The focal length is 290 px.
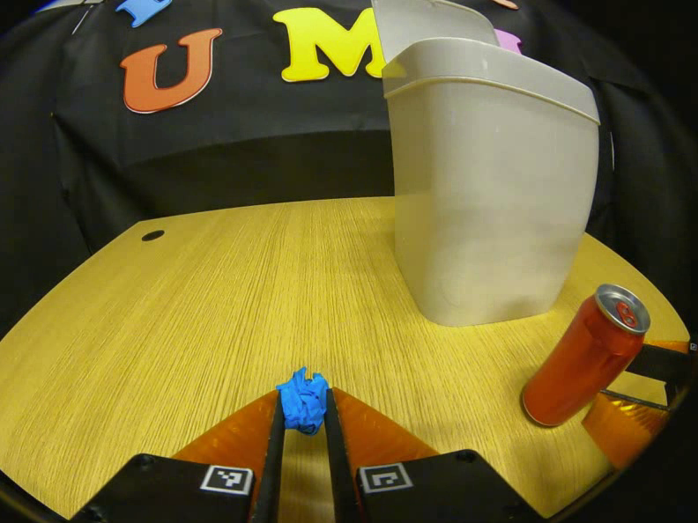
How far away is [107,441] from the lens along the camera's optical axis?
4.51 inches

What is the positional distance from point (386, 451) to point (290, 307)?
0.227 m

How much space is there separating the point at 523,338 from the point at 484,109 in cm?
23.0

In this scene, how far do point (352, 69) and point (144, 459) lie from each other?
0.706 metres

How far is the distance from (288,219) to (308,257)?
0.159 m

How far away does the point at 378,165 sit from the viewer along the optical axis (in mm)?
593

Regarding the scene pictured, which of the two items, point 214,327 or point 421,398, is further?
point 214,327

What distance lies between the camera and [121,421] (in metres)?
0.138

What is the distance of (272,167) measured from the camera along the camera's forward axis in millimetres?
566

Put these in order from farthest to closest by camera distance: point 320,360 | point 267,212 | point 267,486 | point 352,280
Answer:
point 267,212, point 352,280, point 320,360, point 267,486

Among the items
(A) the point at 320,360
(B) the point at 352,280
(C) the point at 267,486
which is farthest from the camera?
(B) the point at 352,280

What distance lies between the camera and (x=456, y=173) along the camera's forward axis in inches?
6.54

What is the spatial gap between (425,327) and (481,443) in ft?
0.444

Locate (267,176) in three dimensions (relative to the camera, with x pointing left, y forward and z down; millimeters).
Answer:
(172, 575, -215)

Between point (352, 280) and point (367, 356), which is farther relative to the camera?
point (352, 280)

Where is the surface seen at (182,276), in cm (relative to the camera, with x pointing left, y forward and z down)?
(23.2, 34.6, 2.2)

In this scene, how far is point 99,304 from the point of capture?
27.7 centimetres

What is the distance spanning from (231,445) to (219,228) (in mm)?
485

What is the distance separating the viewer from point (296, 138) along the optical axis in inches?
21.37

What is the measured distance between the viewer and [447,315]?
0.246 metres

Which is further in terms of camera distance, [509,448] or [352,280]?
[352,280]

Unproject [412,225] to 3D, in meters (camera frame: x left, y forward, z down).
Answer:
(-0.060, 0.258, -0.038)

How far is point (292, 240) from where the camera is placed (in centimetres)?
43.4
